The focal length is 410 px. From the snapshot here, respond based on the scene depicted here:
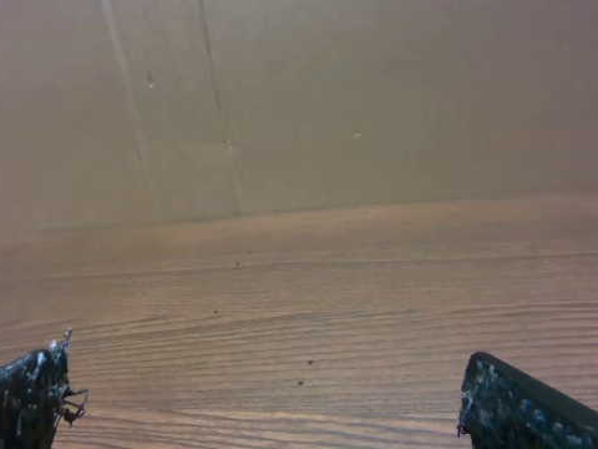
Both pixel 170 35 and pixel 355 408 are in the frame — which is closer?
pixel 355 408

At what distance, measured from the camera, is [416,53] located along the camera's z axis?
545 millimetres

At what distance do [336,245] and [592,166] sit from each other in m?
0.374

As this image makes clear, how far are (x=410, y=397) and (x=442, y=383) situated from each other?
0.096 feet

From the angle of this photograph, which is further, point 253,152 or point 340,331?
point 253,152

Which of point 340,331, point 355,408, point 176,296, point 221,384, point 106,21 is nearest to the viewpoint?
point 355,408

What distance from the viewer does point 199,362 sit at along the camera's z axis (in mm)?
367

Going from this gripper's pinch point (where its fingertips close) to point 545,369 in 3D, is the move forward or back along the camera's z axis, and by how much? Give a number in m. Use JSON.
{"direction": "forward", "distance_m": 0.228}

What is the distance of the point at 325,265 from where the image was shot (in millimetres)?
493

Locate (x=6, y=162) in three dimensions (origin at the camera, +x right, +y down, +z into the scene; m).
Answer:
(-0.506, -0.107, 0.660)

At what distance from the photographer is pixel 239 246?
564mm

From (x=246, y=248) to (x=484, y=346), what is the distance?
0.313 metres

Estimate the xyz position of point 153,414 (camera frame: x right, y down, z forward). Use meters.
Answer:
(-0.117, 0.154, 0.318)

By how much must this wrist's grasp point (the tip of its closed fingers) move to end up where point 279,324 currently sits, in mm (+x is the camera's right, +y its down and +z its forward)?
(-12, 65, 308)

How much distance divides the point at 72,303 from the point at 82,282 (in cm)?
5.1

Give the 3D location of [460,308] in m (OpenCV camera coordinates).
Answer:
(0.152, 0.080, 0.396)

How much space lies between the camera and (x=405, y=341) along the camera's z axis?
0.364 m

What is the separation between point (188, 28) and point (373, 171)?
1.098 feet

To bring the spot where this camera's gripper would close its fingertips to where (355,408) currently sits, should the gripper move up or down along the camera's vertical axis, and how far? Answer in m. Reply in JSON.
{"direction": "down", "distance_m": 0.103}

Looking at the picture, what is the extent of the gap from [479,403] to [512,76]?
564mm

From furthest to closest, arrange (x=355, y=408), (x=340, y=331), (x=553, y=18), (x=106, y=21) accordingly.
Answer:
(x=106, y=21) > (x=553, y=18) > (x=340, y=331) > (x=355, y=408)

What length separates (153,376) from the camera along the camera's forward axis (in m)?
0.357

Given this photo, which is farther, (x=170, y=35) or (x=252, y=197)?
(x=252, y=197)

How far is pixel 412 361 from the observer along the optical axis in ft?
1.128

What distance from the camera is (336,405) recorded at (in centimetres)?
31.0

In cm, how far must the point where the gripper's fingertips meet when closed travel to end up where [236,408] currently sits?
25.2

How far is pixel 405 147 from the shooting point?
0.597m
